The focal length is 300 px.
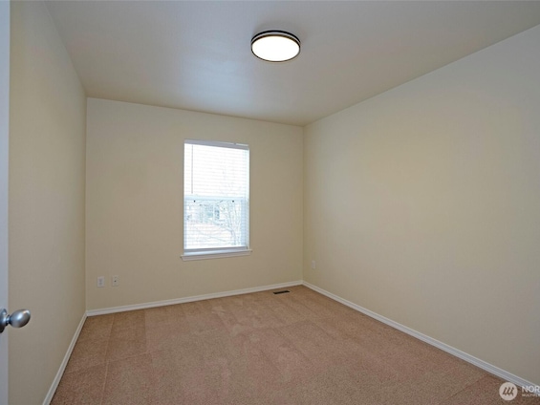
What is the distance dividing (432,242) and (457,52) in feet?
5.31

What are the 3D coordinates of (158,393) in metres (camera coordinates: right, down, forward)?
(-0.76, 1.31, 2.07)

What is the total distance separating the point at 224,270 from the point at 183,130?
6.48 ft

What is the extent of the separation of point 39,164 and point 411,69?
9.68ft

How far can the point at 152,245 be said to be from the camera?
3.78m

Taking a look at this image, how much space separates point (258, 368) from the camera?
234 centimetres

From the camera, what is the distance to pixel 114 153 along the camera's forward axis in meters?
3.60

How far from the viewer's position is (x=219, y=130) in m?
4.14

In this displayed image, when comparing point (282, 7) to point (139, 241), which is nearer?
point (282, 7)

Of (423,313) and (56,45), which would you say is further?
(423,313)

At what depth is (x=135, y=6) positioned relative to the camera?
1.90 meters

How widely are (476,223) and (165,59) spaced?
9.55ft

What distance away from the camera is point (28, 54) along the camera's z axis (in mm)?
1631

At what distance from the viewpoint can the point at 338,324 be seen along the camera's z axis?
10.4ft

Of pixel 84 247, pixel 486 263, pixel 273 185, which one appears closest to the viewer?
pixel 486 263

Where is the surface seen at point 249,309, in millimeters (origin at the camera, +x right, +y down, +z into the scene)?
(-237, 1296, 3591)

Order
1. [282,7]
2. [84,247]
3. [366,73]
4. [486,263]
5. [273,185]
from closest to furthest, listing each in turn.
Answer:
1. [282,7]
2. [486,263]
3. [366,73]
4. [84,247]
5. [273,185]

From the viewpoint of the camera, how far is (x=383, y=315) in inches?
126

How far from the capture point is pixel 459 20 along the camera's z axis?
1942 mm

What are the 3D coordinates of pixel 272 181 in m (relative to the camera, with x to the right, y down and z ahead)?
(0.05, -0.32, 4.48)

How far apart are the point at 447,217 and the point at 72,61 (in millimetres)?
3529

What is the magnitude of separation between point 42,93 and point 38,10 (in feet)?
1.52

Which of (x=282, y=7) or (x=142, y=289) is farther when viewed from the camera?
(x=142, y=289)
